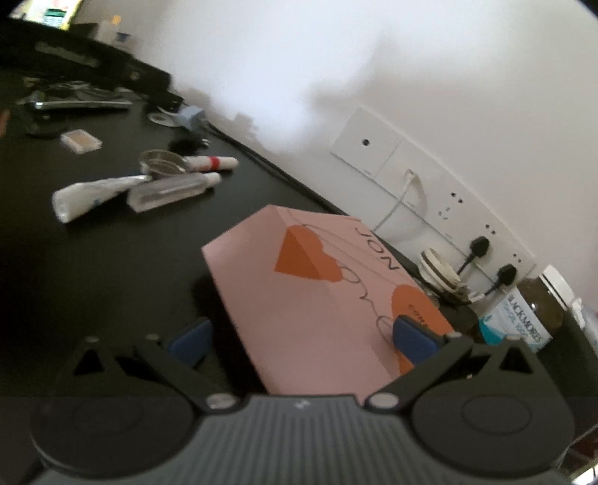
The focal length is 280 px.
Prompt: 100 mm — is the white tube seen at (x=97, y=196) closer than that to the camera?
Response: No

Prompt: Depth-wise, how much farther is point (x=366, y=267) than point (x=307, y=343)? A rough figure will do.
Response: 48 mm, approximately.

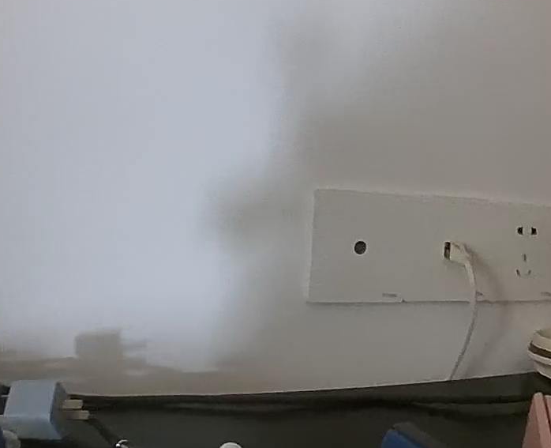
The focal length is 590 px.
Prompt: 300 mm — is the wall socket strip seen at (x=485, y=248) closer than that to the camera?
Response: No

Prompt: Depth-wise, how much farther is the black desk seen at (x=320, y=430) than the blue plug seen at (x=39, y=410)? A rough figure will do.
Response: 71 mm, approximately.

